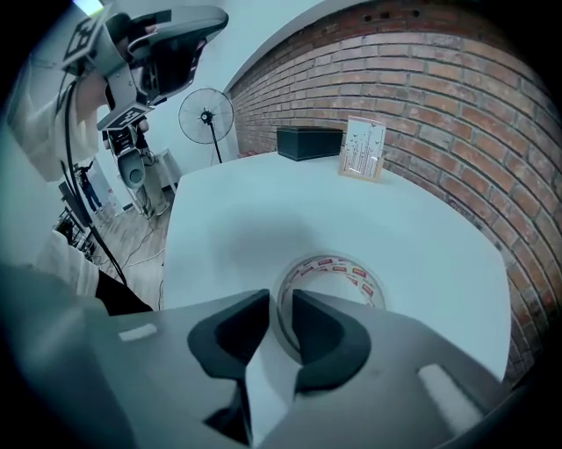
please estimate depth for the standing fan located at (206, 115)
144.7 centimetres.

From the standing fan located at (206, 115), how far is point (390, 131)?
218.2 centimetres.

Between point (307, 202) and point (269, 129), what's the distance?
128.7 centimetres.

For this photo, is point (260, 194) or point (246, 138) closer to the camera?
Point (260, 194).

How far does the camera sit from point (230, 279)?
12.9 centimetres.

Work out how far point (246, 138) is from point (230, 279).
218.1 centimetres.

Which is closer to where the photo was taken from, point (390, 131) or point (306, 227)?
Point (306, 227).

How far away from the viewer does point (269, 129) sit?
114.5 centimetres.

